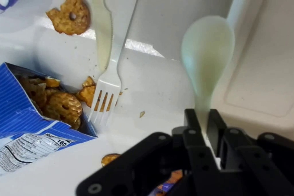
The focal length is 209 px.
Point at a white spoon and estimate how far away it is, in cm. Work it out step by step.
Position in the image: (207, 48)
Edges: (181, 58), (222, 75)
Span in the image = √((222 − 181)² + (75 − 58)²) = 44 px
Real span ≈ 3.4 cm
Distance = focal length × real span / span in the image = 209 × 3.4 / 44 = 16.2 cm
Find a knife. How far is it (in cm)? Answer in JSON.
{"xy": [102, 37], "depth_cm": 21.4}
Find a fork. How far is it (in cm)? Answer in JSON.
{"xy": [110, 77], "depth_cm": 23.2}
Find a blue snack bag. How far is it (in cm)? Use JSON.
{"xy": [20, 114], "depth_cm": 20.0}
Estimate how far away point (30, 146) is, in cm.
25.2
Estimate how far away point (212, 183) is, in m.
0.08
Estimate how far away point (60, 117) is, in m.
0.24
